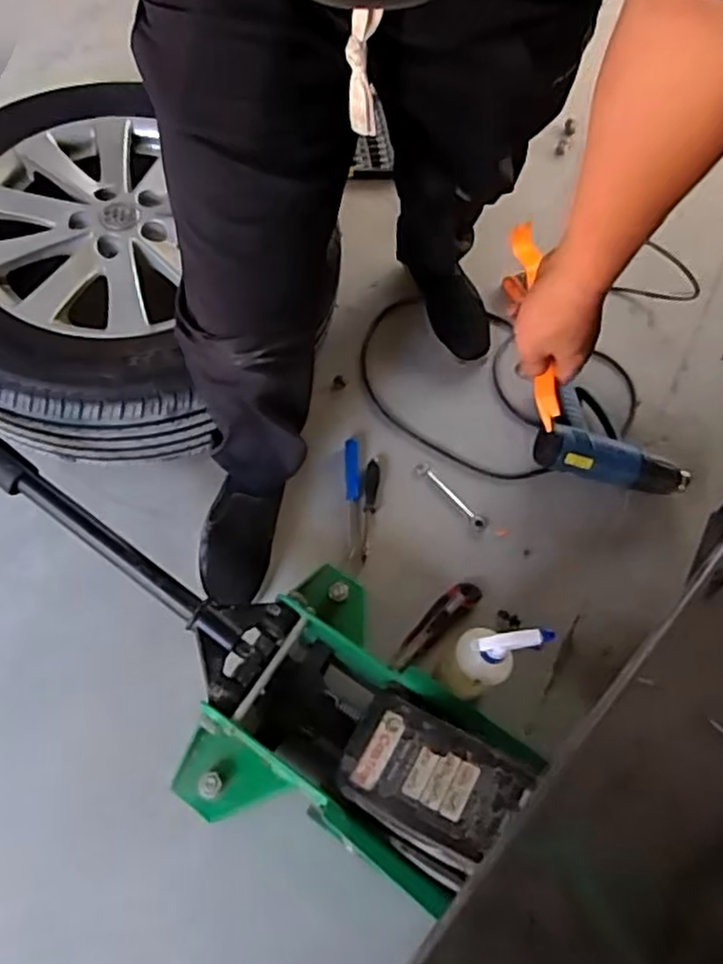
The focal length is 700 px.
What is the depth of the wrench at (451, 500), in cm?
112.6
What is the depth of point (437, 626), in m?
1.004
